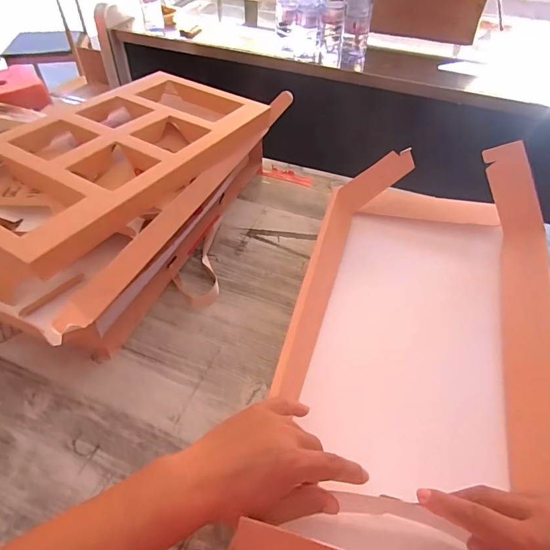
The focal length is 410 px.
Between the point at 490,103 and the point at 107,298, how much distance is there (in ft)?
3.25

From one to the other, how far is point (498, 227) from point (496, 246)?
0.03 meters

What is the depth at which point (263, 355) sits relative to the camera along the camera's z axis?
1.751 ft

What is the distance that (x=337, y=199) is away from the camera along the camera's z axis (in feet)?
2.16

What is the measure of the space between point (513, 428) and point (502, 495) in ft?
0.40

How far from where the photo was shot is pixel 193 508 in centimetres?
32.4

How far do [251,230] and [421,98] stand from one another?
2.268ft

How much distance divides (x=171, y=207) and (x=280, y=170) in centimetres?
33.8

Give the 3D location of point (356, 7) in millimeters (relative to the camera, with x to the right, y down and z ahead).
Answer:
(192, -630, 905)

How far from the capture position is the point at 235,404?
491 millimetres

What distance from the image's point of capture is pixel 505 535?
0.32 meters

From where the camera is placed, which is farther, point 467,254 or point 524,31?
point 524,31

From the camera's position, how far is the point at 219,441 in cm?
34.9

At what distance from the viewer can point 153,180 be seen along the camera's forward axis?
525 mm

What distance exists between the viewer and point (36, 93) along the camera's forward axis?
72.94 inches

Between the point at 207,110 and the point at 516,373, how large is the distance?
64.4cm

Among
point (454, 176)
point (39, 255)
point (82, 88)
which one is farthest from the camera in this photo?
point (82, 88)

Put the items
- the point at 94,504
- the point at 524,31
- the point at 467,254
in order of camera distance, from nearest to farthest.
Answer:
1. the point at 94,504
2. the point at 467,254
3. the point at 524,31

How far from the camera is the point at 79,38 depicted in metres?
2.18

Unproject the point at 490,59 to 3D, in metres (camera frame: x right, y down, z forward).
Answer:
(0.811, -0.814, 1.450)

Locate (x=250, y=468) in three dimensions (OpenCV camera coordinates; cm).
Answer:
(-1.9, 15.3, 34.1)

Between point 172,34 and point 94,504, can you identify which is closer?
point 94,504

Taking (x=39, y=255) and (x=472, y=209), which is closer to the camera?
(x=39, y=255)
